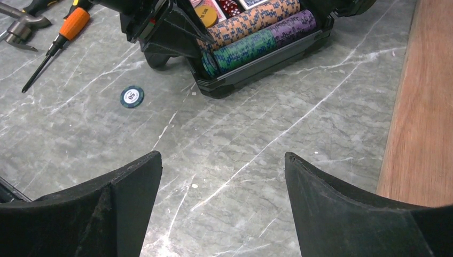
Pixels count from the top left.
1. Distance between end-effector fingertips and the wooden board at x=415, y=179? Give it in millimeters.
267 mm
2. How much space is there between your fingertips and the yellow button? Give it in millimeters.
308 mm
